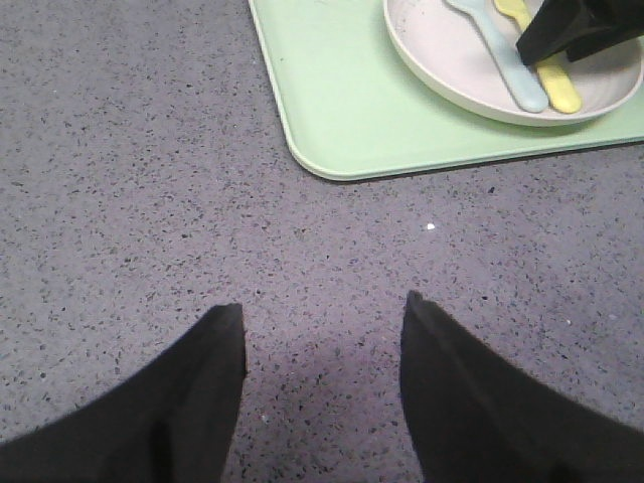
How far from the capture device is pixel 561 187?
327 millimetres

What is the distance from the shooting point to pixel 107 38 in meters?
0.352

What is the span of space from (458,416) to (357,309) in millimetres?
182

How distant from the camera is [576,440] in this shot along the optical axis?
0.064m

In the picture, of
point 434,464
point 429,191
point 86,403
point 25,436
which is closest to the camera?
point 25,436

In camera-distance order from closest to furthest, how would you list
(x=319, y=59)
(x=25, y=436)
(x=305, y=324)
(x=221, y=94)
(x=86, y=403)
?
(x=25, y=436), (x=86, y=403), (x=305, y=324), (x=221, y=94), (x=319, y=59)

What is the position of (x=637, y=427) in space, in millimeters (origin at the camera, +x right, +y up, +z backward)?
(157, -104, -247)

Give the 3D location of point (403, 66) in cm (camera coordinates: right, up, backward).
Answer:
(6.0, 11.4, -37.1)

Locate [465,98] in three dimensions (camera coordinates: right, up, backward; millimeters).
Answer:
(93, 79, -324)

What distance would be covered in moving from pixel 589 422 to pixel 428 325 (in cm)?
3.7

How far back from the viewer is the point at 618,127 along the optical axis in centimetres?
36.0

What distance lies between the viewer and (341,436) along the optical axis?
231 mm

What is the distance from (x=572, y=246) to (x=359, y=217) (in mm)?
131

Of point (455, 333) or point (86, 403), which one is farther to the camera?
point (86, 403)

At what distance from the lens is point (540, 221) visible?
1.018ft

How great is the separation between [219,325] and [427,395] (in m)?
0.045

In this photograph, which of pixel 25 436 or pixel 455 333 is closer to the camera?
pixel 25 436

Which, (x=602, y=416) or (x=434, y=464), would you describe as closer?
(x=602, y=416)

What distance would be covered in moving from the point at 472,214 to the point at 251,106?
0.531 ft

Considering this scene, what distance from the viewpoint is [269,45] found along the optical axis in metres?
0.366

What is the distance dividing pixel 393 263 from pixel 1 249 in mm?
210

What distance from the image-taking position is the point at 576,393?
0.254m

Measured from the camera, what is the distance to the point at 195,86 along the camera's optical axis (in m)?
0.338
